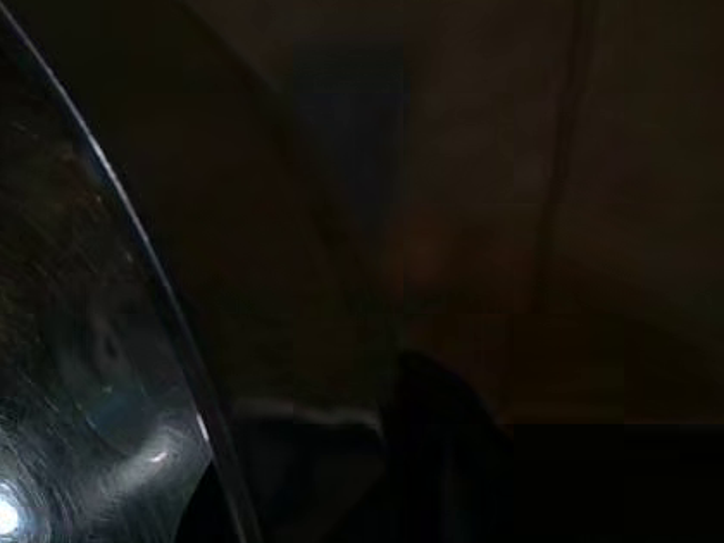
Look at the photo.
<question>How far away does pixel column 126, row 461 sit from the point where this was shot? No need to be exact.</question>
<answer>14 cm</answer>
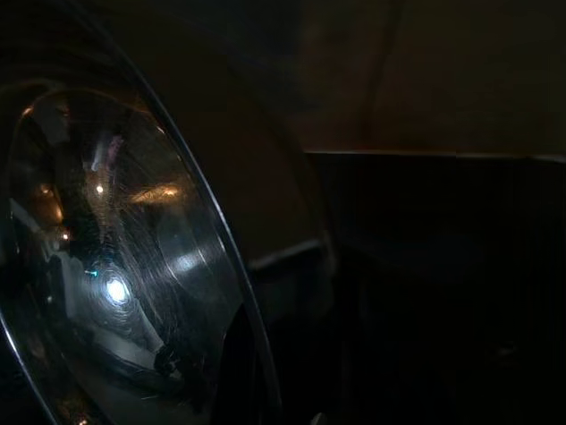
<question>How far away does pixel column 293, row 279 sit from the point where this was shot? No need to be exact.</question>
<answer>7 cm</answer>
